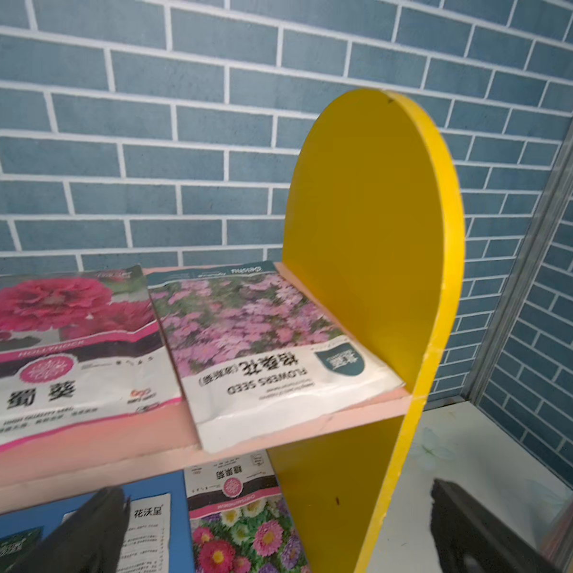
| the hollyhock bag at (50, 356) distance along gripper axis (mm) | 81 |
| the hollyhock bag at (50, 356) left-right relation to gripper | left |
